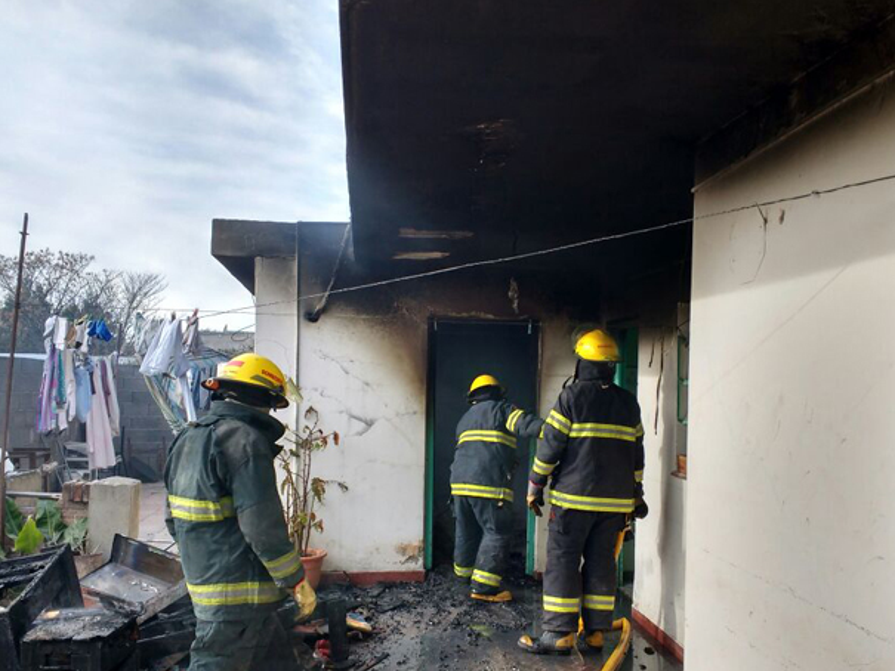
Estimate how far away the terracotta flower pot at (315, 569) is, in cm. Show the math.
Edge pixels: (321, 549), (313, 588)
Actual span ≈ 36.7 cm
Span in the image = √((321 − 313)² + (588 − 549)²) = 40 px
Focal length ≈ 690 px
Distance = focal length × actual span ÷ span in the image = 690 × 36.7 ÷ 40 = 633.1 cm
